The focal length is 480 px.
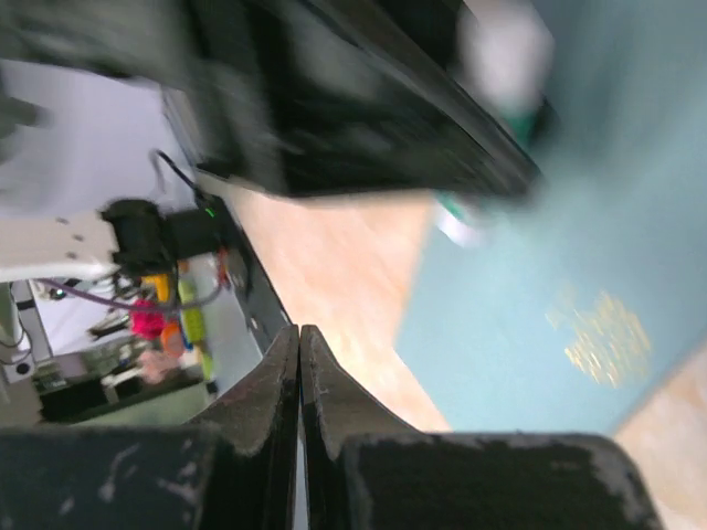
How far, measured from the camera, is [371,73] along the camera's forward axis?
12.8cm

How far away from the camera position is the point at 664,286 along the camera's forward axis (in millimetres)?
143

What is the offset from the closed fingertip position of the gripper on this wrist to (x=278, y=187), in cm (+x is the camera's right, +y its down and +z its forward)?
(-0.8, -4.7, 0.6)

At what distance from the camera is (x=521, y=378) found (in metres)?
0.20

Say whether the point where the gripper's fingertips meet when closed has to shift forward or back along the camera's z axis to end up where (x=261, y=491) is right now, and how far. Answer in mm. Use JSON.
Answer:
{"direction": "back", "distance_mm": 99}

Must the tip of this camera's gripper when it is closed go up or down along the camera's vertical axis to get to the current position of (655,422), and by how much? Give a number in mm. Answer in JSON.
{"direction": "down", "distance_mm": 28}

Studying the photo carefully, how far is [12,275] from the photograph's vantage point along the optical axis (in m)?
0.40

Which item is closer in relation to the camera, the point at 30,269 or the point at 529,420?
the point at 529,420

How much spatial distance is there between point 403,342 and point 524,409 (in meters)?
0.09

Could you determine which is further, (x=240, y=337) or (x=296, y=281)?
(x=240, y=337)

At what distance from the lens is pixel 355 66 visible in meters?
0.13

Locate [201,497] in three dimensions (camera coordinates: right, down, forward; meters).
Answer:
(-0.010, 0.015, 0.030)

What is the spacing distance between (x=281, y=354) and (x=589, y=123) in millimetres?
116

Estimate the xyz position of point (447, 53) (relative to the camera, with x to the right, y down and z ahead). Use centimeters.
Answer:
(2.7, -6.1, 14.1)

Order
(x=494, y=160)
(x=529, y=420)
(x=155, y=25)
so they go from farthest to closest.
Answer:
(x=529, y=420) → (x=494, y=160) → (x=155, y=25)

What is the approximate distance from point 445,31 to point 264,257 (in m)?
0.36

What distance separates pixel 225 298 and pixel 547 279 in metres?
0.56

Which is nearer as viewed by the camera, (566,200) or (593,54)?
(593,54)

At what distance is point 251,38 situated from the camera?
0.12 metres

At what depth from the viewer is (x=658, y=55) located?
5.11 inches

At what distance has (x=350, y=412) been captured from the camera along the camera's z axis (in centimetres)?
8.1

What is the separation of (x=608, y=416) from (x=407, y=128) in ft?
0.40

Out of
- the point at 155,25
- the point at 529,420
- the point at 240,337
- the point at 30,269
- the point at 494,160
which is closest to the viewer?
the point at 155,25

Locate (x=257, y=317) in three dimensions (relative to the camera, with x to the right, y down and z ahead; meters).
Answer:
(-0.109, 0.060, 0.537)

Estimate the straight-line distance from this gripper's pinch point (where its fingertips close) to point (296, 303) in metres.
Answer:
0.28

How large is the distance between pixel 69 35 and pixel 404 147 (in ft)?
0.36

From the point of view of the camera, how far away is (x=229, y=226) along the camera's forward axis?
0.55 m
